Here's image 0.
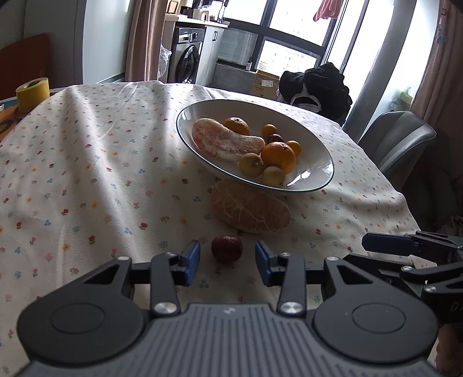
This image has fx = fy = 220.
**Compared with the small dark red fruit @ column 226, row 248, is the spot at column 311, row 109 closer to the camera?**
No.

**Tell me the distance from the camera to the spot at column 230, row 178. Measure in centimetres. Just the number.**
19.8

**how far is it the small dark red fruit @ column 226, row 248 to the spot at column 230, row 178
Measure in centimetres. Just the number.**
6.7

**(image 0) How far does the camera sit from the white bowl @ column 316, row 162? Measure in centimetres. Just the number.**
27.8

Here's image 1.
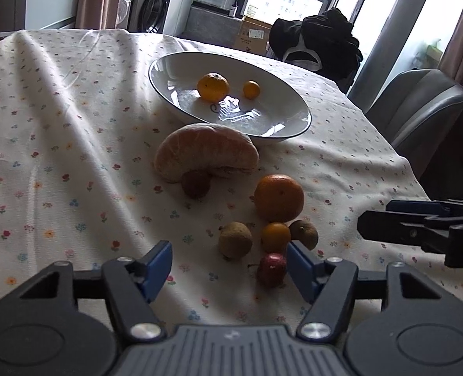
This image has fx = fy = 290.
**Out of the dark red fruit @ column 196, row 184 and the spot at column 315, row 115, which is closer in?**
dark red fruit @ column 196, row 184

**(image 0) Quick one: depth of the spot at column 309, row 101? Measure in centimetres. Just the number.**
110.1

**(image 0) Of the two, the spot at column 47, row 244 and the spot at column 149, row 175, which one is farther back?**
spot at column 149, row 175

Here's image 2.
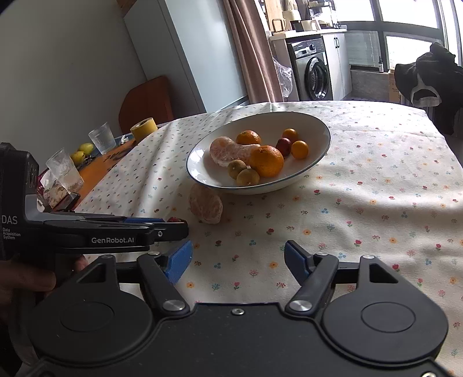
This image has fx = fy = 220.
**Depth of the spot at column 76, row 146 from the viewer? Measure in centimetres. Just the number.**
107.8

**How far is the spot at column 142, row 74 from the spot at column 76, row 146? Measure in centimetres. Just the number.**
66.2

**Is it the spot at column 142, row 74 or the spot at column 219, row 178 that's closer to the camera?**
spot at column 219, row 178

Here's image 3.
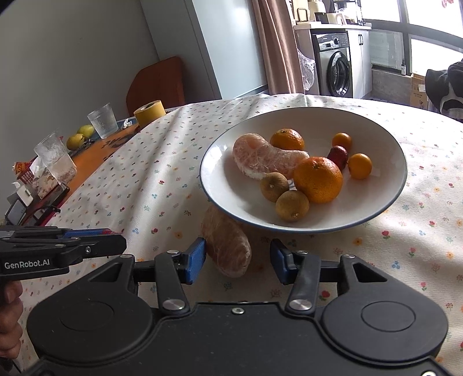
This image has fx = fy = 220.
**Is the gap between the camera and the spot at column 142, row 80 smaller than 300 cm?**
Yes.

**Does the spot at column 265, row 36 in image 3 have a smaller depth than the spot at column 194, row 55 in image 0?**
Yes.

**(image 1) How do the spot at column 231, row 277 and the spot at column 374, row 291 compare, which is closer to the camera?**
spot at column 374, row 291

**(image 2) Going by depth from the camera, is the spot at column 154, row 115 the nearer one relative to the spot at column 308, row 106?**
No.

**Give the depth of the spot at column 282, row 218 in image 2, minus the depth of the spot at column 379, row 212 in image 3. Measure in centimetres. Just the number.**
10.7

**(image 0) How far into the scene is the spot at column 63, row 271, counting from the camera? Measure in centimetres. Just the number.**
12.5

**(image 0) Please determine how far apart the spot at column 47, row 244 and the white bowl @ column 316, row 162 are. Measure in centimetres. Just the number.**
32.4

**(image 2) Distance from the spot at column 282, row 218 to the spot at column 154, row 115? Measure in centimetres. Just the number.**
114.5

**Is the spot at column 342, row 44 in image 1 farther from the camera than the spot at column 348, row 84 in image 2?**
No.

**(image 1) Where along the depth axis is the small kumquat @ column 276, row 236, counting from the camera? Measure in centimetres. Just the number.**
22.4

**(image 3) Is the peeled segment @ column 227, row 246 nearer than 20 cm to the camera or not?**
Yes.

